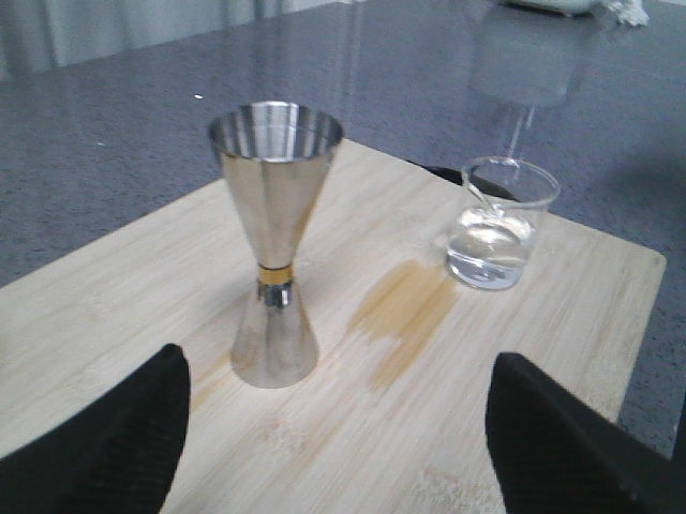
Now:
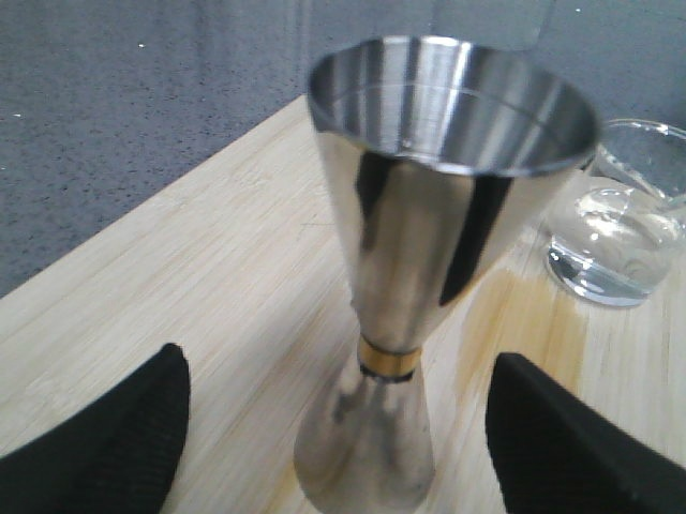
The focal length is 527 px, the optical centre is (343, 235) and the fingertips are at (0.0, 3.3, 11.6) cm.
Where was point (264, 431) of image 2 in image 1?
[215, 334]
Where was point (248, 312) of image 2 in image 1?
[224, 270]
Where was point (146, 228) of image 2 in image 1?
[170, 218]
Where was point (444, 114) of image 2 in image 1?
[288, 139]
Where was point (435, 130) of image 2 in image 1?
[282, 146]
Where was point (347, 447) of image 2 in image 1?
[256, 337]
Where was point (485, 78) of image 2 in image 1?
[305, 121]
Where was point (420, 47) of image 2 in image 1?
[272, 108]
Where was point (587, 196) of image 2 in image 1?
[468, 211]
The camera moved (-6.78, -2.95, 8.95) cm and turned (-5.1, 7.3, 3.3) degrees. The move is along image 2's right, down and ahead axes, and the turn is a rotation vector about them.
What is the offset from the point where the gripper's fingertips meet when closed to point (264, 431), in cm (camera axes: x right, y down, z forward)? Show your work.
Match in image 1: (215, 334)
Lens distortion: small
With the camera's turn undone = (215, 334) rotated by (5.1, -7.3, -3.3) degrees = (148, 298)
Disparity in y = 298 − 431 = -133 px
Pixels from centre = 298 − 235 = 63 px
Depth = (focal length × move down − pixels from centre × move ahead) ÷ disparity = (527 × (-2.95) − 63 × 8.95) ÷ (-133) = (-1554.65 − 563.85) ÷ (-133) = -2118.5 ÷ (-133) = 15.9 cm
Right of the camera = (x − centre x) × depth ÷ focal length = (264 − 343) × 15.9 ÷ 527 = -2.4 cm
Down from the camera = (y − centre y) × depth ÷ focal length = (431 − 235) × 15.9 ÷ 527 = 5.9 cm
Offset = (right, down, depth) − fingertips = (-2.4, 5.9, 15.9) − (0.0, 3.3, 11.6) = (-2.4, 2.6, 4.3) cm
Between the fingers? no
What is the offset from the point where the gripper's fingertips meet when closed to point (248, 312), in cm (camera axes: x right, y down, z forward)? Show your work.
Match in image 1: (224, 270)
Lens distortion: small
With the camera's turn undone = (224, 270) rotated by (5.1, -7.3, -3.3) degrees = (152, 232)
Disparity in x = 152 − 248 = -96 px
Pixels from centre = 152 − 343 = -191 px
Depth = (focal length × move right − pixels from centre × move ahead) ÷ disparity = (527 × (-6.78) − (-191) × 8.95) ÷ (-96) = (-3573.06 − (-1709.45)) ÷ (-96) = -1863.61 ÷ (-96) = 19.4 cm
Right of the camera = (x − centre x) × depth ÷ focal length = (248 − 343) × 19.4 ÷ 527 = -3.5 cm
Down from the camera = (y − centre y) × depth ÷ focal length = (312 − 235) × 19.4 ÷ 527 = 2.8 cm
Offset = (right, down, depth) − fingertips = (-3.5, 2.8, 19.4) − (0.0, 3.3, 11.6) = (-3.5, -0.5, 7.8) cm
Between the fingers? no
